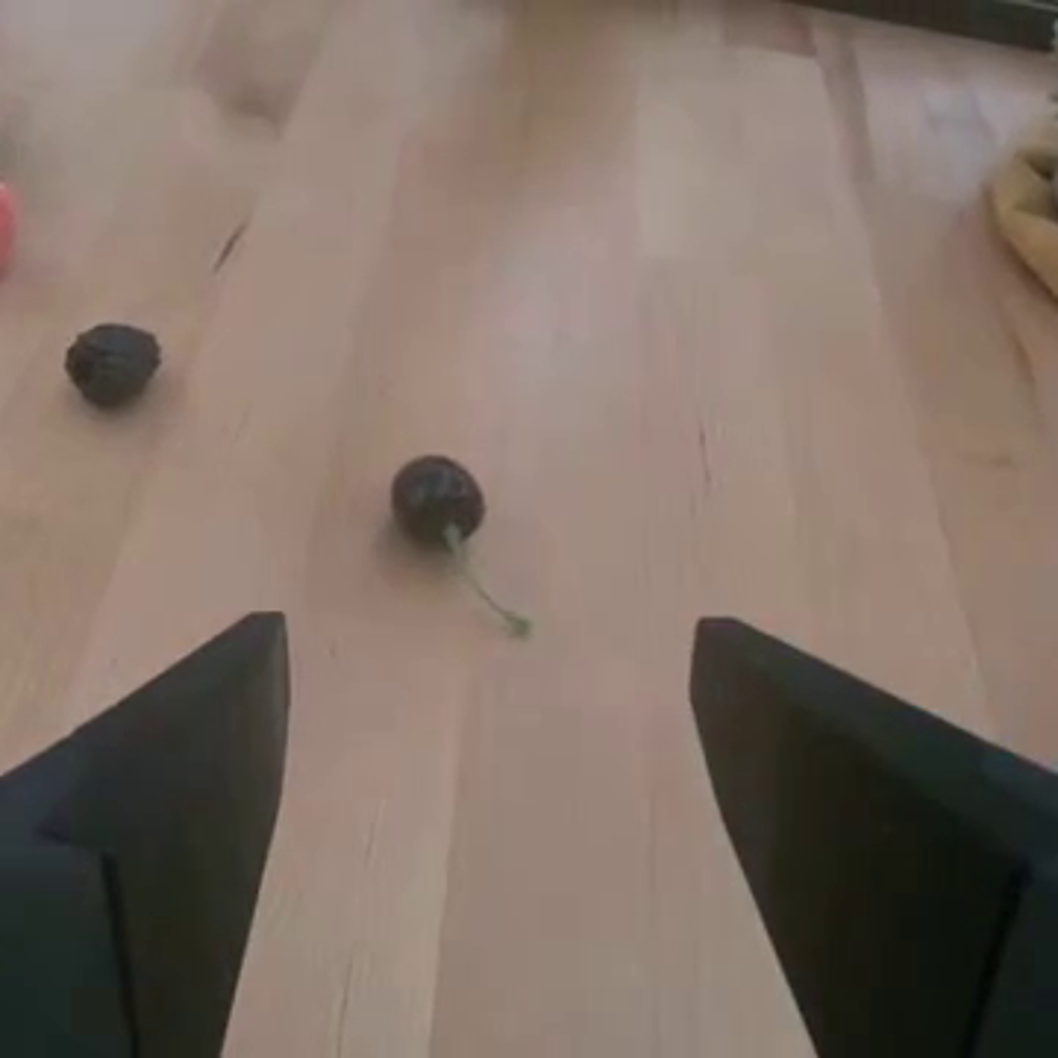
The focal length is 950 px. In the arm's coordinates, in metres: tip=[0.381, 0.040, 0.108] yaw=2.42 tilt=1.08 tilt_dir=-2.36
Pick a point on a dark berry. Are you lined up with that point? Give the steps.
Dark berry: pixel (116, 351)
Where the gripper would land if lowered straight down: (377, 976)
Gap right in the image ≈ -0.080 m
Gap up in the image ≈ 0.156 m
Image right, in the arm's axes = (cos(yaw), sin(yaw)) = (cos(2.42), sin(2.42)) = (-0.751, 0.661)
Image up, in the arm's axes = (-sin(yaw), cos(yaw)) = (-0.661, -0.751)
Move = gap right × image right + gap up × image up = -0.080 × (-0.751, 0.661) + 0.156 × (-0.661, -0.751) = (-0.043, -0.170) m
New position = tip + move = (0.381, 0.040) + (-0.043, -0.170) = (0.338, -0.130) m
Length of the move = √((-0.043)² + (-0.170)²) = 0.175 m
Lined up (within 0.02 m)? 0.175 ≥ 0.02, so no
